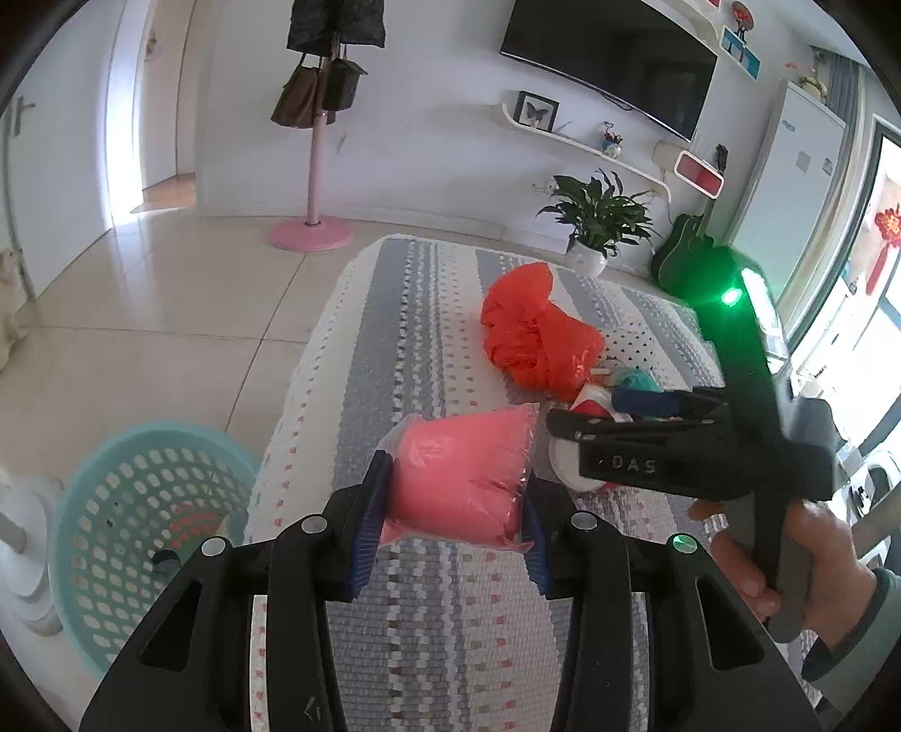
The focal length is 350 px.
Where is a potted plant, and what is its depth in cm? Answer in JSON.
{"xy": [605, 219], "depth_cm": 121.0}
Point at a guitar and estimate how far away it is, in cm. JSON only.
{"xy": [670, 265], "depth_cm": 160.5}
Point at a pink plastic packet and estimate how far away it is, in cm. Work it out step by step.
Location: (461, 471)
Edges: (393, 470), (527, 477)
Size in pixels = sqrt((527 - 393)^2 + (477 - 470)^2) = 134 px
Physical size: about 4.1 cm
Depth = focal length * physical size / size in pixels = 350 * 4.1 / 134 = 10.7 cm
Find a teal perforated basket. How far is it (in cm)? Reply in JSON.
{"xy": [173, 491], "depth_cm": 27.0}
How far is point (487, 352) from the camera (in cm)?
28.8
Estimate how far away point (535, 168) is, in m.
1.34
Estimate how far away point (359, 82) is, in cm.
101.1
